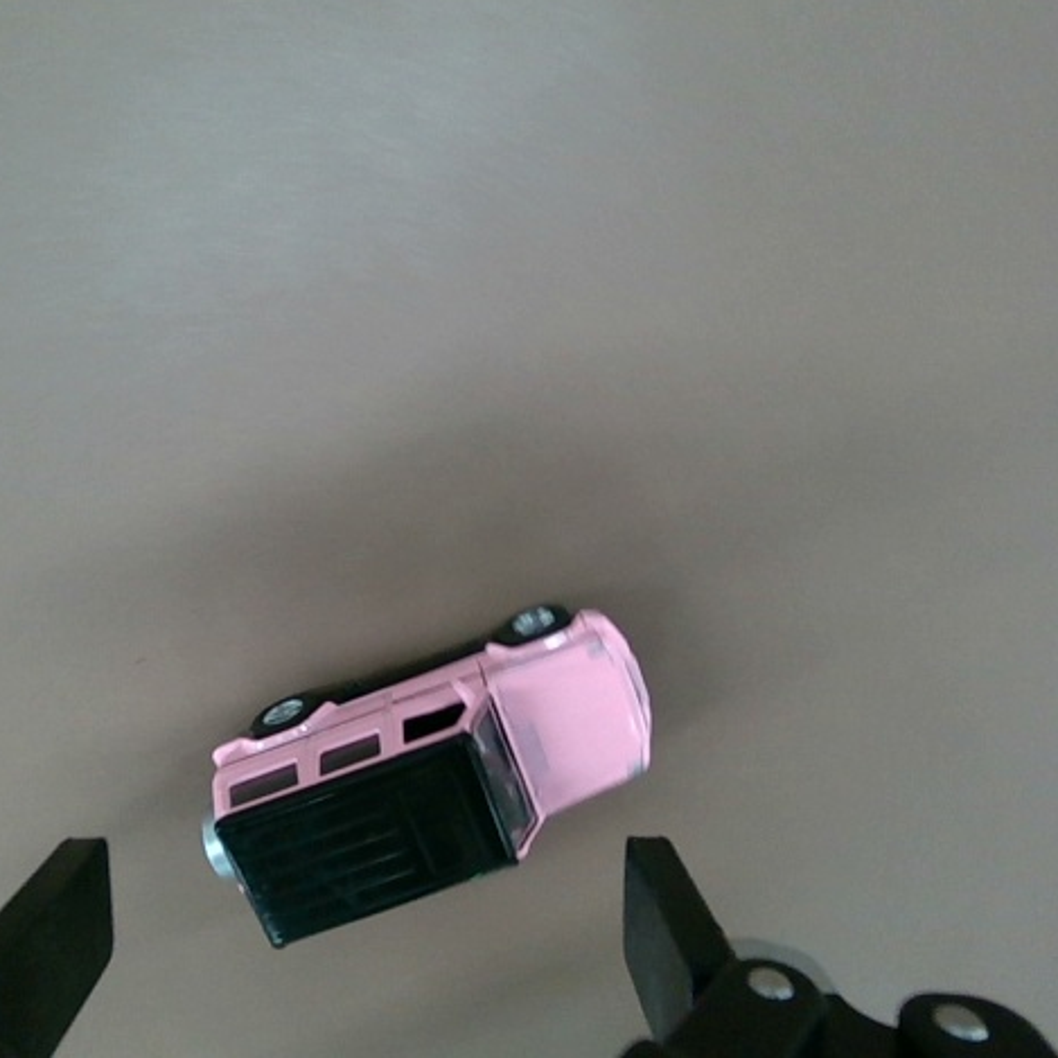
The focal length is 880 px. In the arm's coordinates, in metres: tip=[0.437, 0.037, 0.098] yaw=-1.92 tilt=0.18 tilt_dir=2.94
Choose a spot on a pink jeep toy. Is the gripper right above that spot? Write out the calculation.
Pink jeep toy: at (395, 786)
Spot straight below the gripper: (380, 635)
Gap right in the picture ≈ 0.005 m
Gap up in the picture ≈ -0.019 m
Picture right, in the arm's axes = (cos(yaw), sin(yaw)) = (cos(-1.92), sin(-1.92)) = (-0.342, -0.940)
Picture up, in the arm's axes = (-sin(yaw), cos(yaw)) = (0.940, -0.342)
Move = gap right * picture right + gap up * picture up = 0.005 * (-0.342, -0.940) + (-0.019) * (0.940, -0.342) = (-0.020, 0.002) m
New position = tip + move = (0.437, 0.037) + (-0.020, 0.002) = (0.417, 0.039) m
Length of the move = sqrt((-0.020)^2 + 0.002^2) = 0.02010 m
Lined up (within 0.02 m)? 0.02010 >= 0.02, so no
